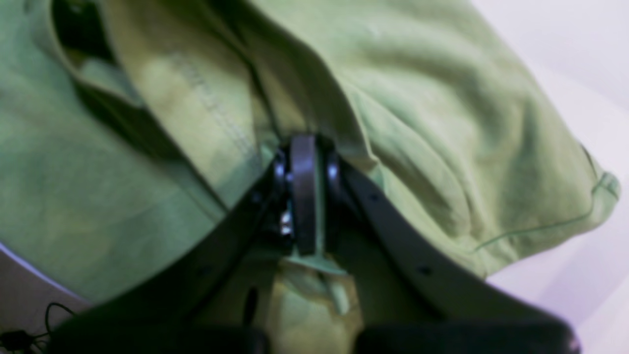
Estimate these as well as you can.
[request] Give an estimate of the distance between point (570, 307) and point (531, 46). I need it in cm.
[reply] Looks like 18.1 centimetres.
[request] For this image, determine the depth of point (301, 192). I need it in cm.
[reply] Roughly 9.2 centimetres from the viewpoint.
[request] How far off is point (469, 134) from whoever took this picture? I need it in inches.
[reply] Maybe 4.6 inches.
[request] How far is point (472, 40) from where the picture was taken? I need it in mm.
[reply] Estimated at 109 millimetres.
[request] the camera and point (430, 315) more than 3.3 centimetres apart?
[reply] Yep
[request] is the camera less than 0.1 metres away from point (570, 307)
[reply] Nope
